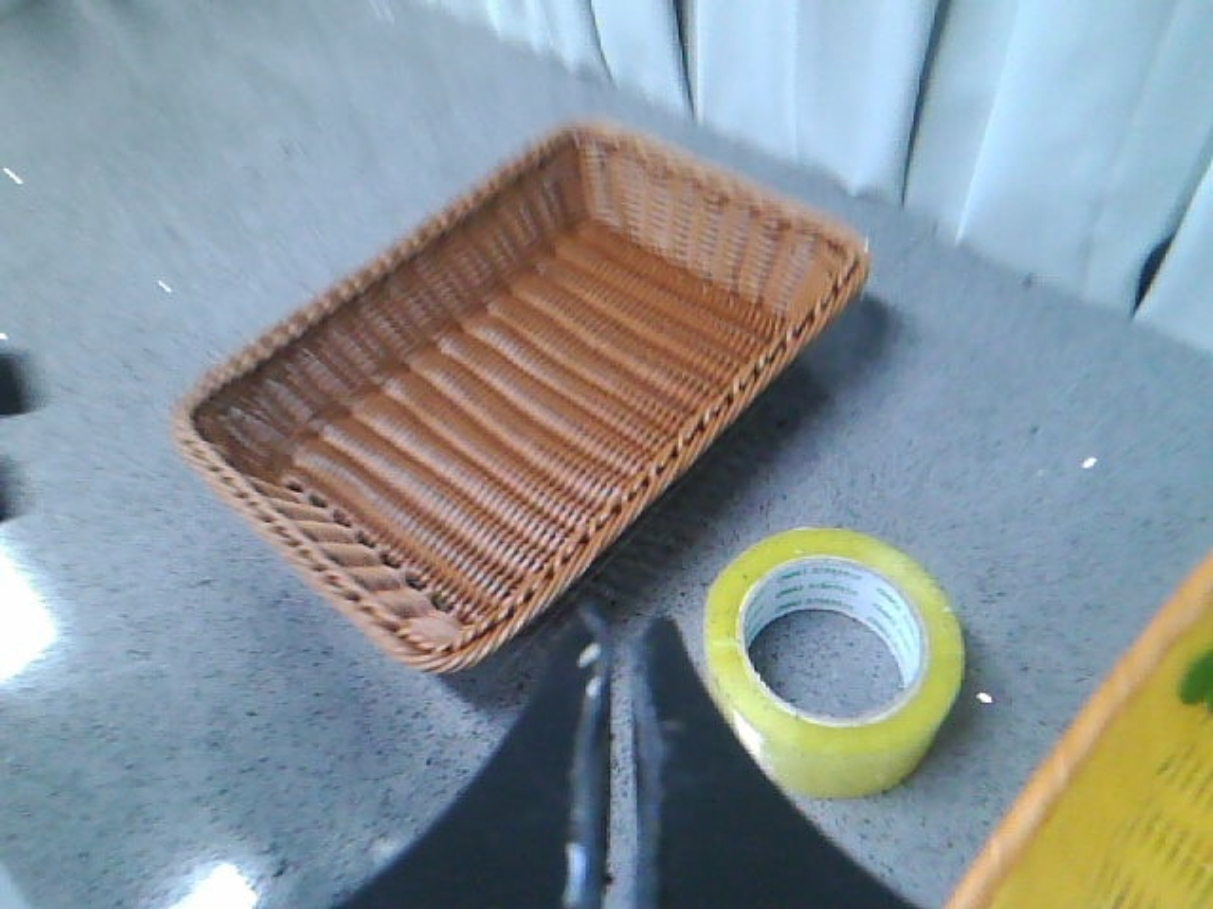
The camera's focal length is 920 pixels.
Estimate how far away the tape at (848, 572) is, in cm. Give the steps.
Physical size ≈ 11.6 cm
Opposite edges: (834, 531), (834, 796)
Size in the image = 796 - 531 = 265 px
Depth = focal length × physical size / size in the image = 920 × 11.6 / 265 = 40.3 cm
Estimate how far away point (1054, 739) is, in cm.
41.5
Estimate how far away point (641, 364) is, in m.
0.57
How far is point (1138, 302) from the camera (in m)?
0.56
